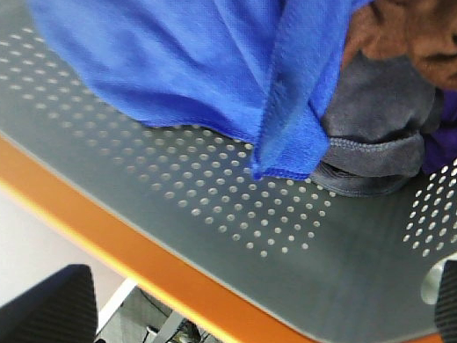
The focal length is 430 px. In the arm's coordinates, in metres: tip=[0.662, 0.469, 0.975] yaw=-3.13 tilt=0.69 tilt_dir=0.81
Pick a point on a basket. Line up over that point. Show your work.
Basket: at (207, 243)
Going straight down, the gripper lands at: (438, 19)
Error right in the image: about -0.074 m
Error up in the image: about -0.114 m
Image right, in the arm's axes = (cos(yaw), sin(yaw)) = (cos(-3.13), sin(-3.13)) = (-1.000, -0.012)
Image up, in the arm's axes = (-sin(yaw), cos(yaw)) = (0.012, -1.000)
Move = error right * image right + error up * image up = -0.074 * (-1.000, -0.012) + (-0.114) * (0.012, -1.000) = (0.073, 0.115) m
Target = tip + move = (0.662, 0.469) + (0.073, 0.115) = (0.735, 0.584) m
Distance to move = sqrt(0.073^2 + 0.115^2) = 0.136 m
Lined up to begin with (within 0.02 m)? 0.136 >= 0.02, so no
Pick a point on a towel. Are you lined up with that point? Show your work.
Towel: at (163, 59)
Going straight down, the gripper lands at: (438, 19)
Error right in the image: about -0.153 m
Error up in the image: about -0.050 m
Image right, in the arm's axes = (cos(yaw), sin(yaw)) = (cos(-3.13), sin(-3.13)) = (-1.000, -0.012)
Image up, in the arm's axes = (-sin(yaw), cos(yaw)) = (0.012, -1.000)
Move = error right * image right + error up * image up = -0.153 * (-1.000, -0.012) + (-0.050) * (0.012, -1.000) = (0.152, 0.052) m
Target = tip + move = (0.662, 0.469) + (0.152, 0.052) = (0.814, 0.521) m
Distance to move = sqrt(0.152^2 + 0.052^2) = 0.161 m
Lined up (within 0.02 m)? 0.161 >= 0.02, so no
